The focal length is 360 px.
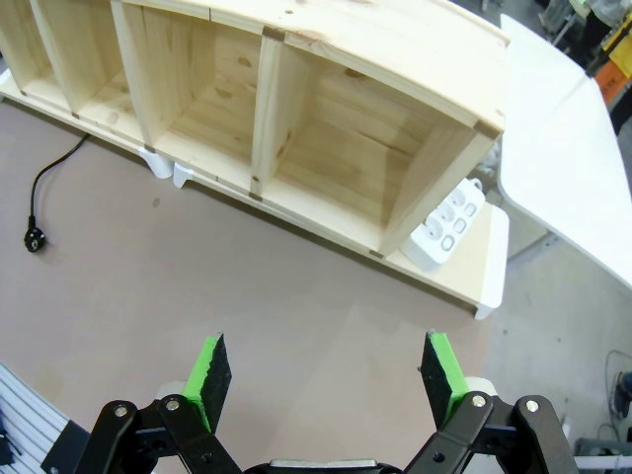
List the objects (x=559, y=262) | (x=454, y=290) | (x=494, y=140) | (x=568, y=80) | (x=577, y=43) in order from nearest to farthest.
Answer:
(x=494, y=140) → (x=454, y=290) → (x=568, y=80) → (x=559, y=262) → (x=577, y=43)

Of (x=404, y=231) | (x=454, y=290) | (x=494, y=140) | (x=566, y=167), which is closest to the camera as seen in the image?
(x=494, y=140)

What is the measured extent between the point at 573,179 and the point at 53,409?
1.239 meters

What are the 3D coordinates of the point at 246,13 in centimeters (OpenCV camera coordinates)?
(-5.8, -19.3, 24.9)

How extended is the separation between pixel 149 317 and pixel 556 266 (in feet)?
6.921

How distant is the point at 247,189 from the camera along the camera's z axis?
49.2 cm

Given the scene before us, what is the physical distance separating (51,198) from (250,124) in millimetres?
371

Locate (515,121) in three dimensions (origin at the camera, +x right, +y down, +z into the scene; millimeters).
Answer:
(544, -339, 832)

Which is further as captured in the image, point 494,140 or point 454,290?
point 454,290

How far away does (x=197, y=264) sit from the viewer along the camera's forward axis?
50.6 cm

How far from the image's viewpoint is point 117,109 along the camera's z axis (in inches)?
20.00

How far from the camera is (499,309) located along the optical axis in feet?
5.169

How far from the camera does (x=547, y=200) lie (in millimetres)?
735

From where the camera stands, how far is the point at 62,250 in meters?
0.468

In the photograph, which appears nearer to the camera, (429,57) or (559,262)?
(429,57)

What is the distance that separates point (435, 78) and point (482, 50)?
0.108 metres

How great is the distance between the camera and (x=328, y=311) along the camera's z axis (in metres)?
0.517

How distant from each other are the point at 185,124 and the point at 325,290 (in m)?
0.337

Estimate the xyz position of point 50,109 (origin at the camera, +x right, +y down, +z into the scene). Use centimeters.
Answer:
(-49.2, -25.5, 49.9)

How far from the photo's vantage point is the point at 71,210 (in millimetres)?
495

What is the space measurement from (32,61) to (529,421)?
0.857 meters

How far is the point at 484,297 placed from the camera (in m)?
0.517

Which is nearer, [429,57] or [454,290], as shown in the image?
[429,57]
